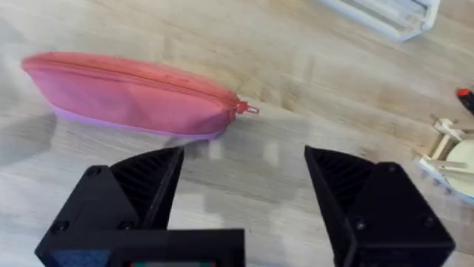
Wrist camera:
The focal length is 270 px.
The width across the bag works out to 76 mm.
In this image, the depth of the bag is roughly 275 mm.
